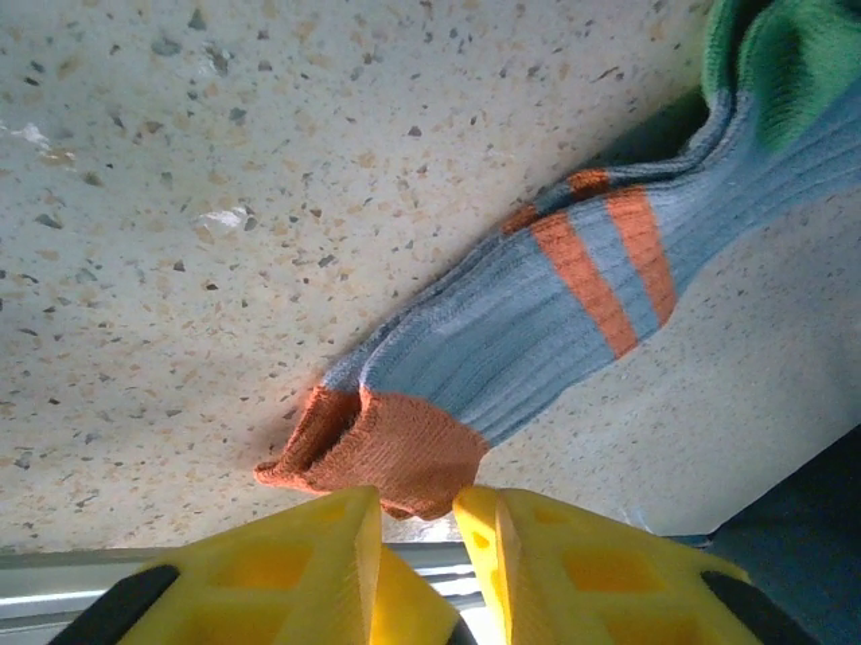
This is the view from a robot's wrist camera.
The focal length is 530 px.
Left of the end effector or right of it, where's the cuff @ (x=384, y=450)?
left
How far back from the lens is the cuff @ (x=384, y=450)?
0.162 m
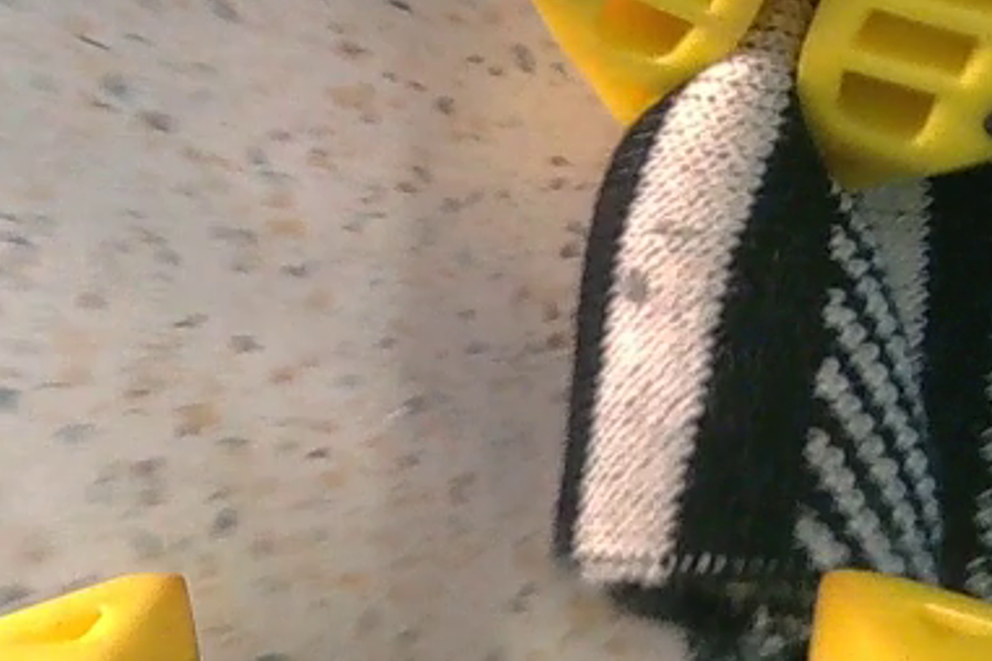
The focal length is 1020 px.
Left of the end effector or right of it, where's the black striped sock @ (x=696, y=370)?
right
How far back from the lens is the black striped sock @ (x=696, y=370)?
0.100 m
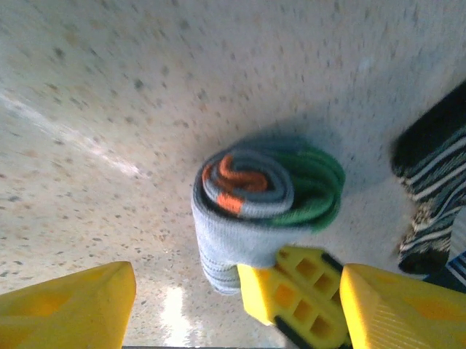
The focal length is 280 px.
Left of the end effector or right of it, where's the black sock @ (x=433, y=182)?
right
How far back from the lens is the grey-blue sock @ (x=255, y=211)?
0.123 m
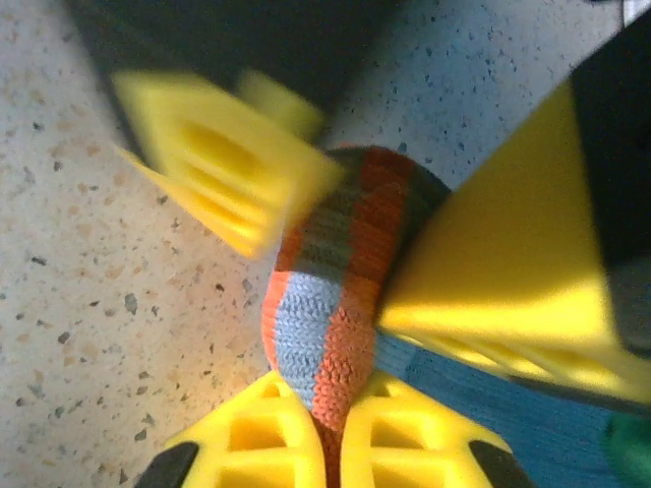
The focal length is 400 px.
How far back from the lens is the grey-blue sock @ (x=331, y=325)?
0.077 m
